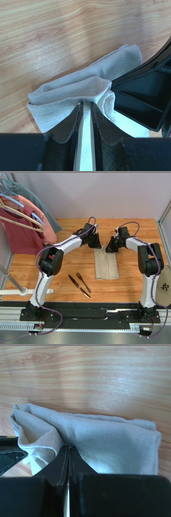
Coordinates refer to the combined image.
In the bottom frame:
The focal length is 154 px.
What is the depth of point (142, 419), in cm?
10.3
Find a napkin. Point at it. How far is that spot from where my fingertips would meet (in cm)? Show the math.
Where the fingertips would meet: pixel (68, 448), depth ≈ 14.9 cm
Napkin: pixel (104, 442), depth ≈ 12.0 cm
Ahead = object depth - fingertip depth = 12.0 - 14.9 = -2.9 cm
Right of the fingertips ≈ 2.9 cm
Down from the fingertips ≈ -0.8 cm
Distance = sqrt(ahead^2 + right^2 + down^2) = sqrt((-2.9)^2 + 2.9^2 + (-0.8)^2) = 4.2 cm
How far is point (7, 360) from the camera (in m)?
0.167
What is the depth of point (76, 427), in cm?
13.0
